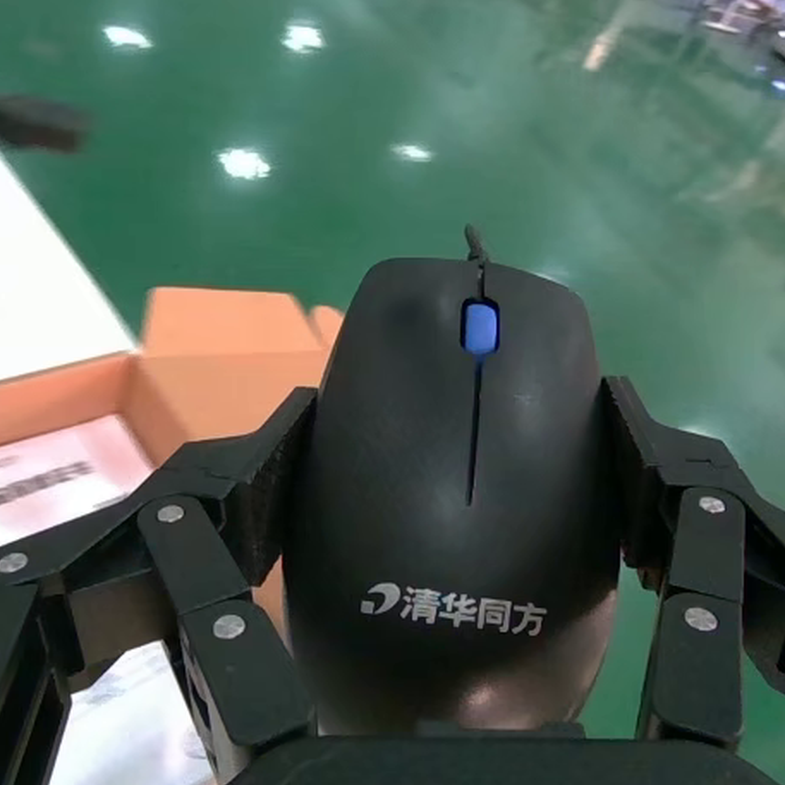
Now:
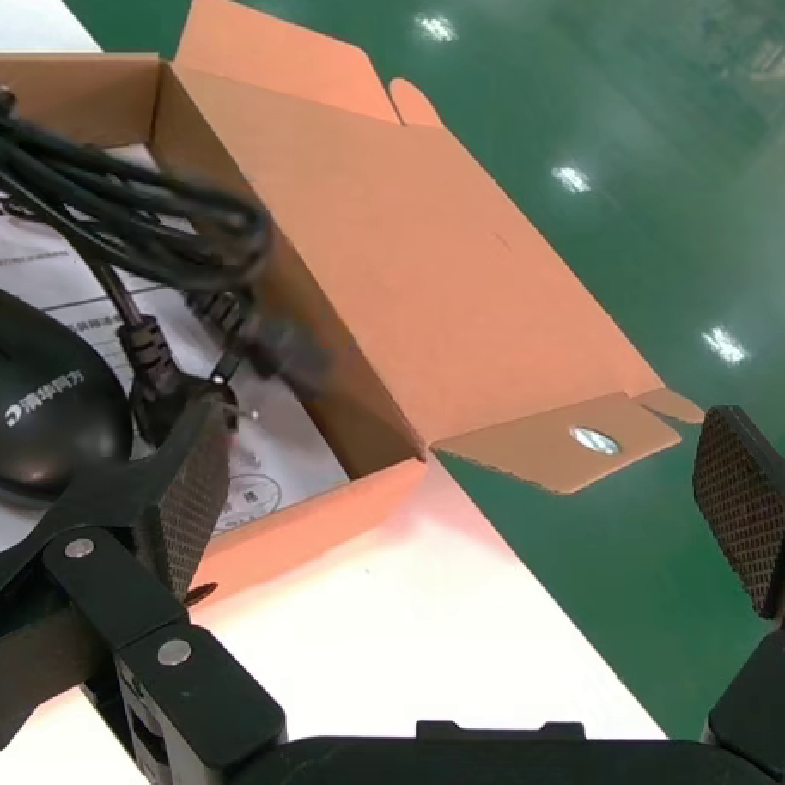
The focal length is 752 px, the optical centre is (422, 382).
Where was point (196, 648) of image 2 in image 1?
on the gripper
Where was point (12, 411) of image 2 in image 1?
hidden
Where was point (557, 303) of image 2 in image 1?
hidden
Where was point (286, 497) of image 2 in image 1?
hidden
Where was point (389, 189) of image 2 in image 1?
hidden
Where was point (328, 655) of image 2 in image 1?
out of view
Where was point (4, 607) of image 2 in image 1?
on the gripper
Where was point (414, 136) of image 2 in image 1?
hidden
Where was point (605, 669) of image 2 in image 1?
out of view
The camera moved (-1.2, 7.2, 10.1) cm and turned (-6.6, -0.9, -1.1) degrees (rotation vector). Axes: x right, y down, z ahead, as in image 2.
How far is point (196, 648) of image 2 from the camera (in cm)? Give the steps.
Same point in image 1: it moves with the camera, so can't triangulate
Estimated depth ≈ 8.1 cm
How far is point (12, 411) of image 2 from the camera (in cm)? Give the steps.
Same point in image 1: hidden, so can't triangulate
Estimated depth ≈ 24.2 cm
